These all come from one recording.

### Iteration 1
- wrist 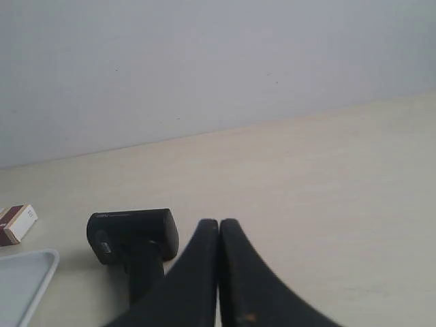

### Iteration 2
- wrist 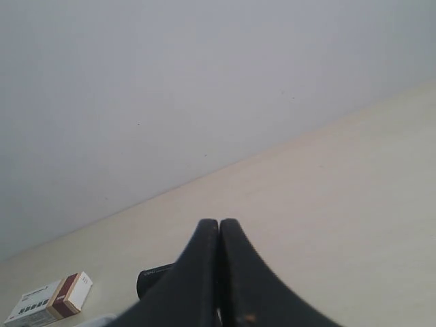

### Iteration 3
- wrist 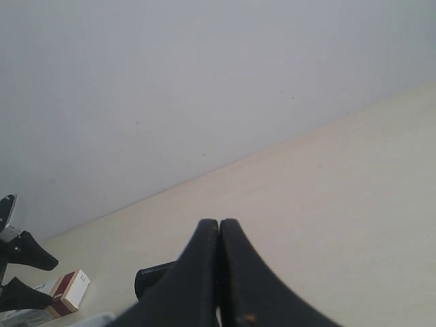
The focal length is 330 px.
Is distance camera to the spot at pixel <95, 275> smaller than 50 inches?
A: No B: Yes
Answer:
B
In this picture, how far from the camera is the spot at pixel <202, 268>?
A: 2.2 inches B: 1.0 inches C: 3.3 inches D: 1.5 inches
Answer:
C
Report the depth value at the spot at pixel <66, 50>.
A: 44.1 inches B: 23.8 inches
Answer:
B
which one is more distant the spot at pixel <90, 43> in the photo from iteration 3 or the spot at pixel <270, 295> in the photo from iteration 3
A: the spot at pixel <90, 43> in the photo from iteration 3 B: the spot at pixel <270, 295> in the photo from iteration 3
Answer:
A
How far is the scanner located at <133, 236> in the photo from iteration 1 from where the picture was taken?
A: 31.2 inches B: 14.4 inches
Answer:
B
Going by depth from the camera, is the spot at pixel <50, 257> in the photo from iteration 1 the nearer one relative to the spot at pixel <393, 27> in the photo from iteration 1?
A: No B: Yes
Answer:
B
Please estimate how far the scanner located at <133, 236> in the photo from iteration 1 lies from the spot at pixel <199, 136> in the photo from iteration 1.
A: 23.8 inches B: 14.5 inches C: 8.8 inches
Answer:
B
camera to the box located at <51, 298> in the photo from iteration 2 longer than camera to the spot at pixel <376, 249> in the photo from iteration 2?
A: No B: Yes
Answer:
B
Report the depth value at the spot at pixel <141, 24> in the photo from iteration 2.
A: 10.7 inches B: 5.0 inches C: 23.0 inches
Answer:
C
